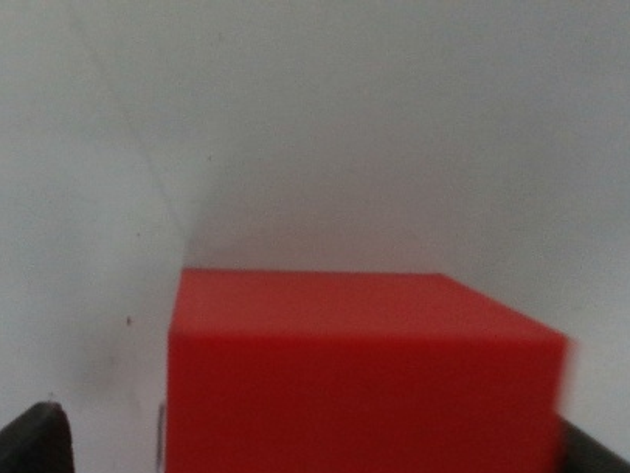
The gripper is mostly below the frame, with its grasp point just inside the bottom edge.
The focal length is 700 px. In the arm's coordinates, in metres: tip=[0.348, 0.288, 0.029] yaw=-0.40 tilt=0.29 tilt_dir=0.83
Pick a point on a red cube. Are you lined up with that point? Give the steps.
Red cube: pixel (363, 421)
Spot straight below the gripper: (278, 471)
Error right in the image ≈ 0.008 m
Error up in the image ≈ 0.015 m
Image right, in the arm's axes = (cos(yaw), sin(yaw)) = (cos(-0.40), sin(-0.40)) = (0.921, -0.389)
Image up, in the arm's axes = (-sin(yaw), cos(yaw)) = (0.389, 0.921)
Move = error right * image right + error up * image up = 0.008 * (0.921, -0.389) + 0.015 * (0.389, 0.921) = (0.013, 0.011) m
New position = tip + move = (0.348, 0.288) + (0.013, 0.011) = (0.361, 0.299) m
Length of the move = sqrt(0.013^2 + 0.011^2) = 0.017 m
Lined up (within 0.02 m)? 0.017 < 0.02, so yes
